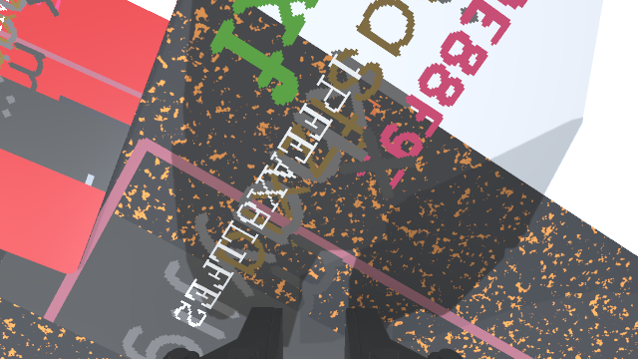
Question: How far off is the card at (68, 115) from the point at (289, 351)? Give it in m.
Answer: 0.093 meters

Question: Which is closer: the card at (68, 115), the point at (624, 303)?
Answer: The card at (68, 115)

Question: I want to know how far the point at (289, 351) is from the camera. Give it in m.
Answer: 0.155 meters

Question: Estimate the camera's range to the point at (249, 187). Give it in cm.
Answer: 13.8 centimeters

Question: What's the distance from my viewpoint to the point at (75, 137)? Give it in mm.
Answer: 132 millimeters

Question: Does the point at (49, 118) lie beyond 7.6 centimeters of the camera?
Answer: Yes

